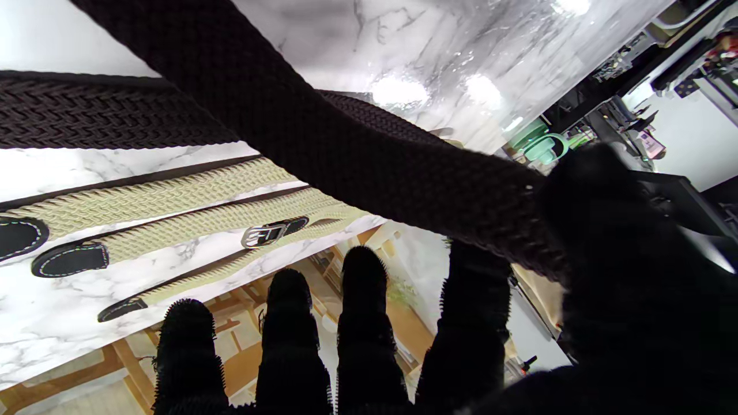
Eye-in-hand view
In this image, point (119, 120) is behind point (73, 51) by roughly 24 millimeters.
In camera coordinates, point (510, 33) has a depth of 283 millimeters.
The distance between the camera and point (177, 165) comes out to 183 millimeters.
